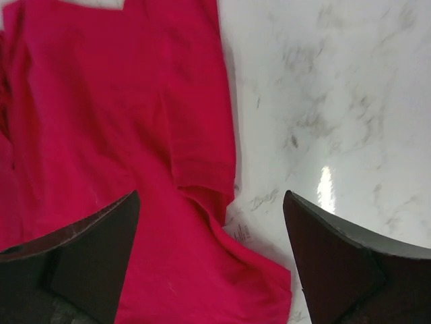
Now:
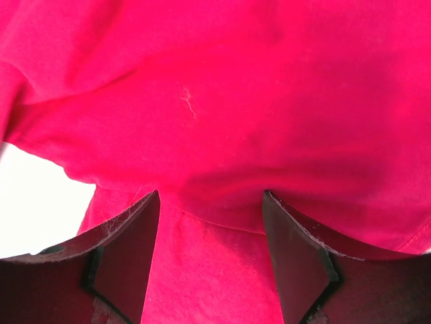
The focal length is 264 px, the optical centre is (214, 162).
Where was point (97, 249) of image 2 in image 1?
on the gripper
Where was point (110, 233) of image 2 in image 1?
on the gripper
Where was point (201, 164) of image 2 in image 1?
[185, 281]
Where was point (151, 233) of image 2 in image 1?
on the gripper
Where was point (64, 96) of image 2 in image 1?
hidden
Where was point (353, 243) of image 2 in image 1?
on the gripper
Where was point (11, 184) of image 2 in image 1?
hidden
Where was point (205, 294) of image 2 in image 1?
out of view
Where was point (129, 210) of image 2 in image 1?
on the gripper
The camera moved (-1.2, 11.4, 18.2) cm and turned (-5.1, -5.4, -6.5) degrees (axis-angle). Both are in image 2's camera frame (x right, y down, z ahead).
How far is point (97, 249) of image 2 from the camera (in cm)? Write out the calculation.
In image 1: it moves with the camera, so can't triangulate
Depth by eye ≈ 7.4 cm
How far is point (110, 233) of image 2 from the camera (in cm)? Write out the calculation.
In image 1: it moves with the camera, so can't triangulate
Depth by eye ≈ 8.9 cm
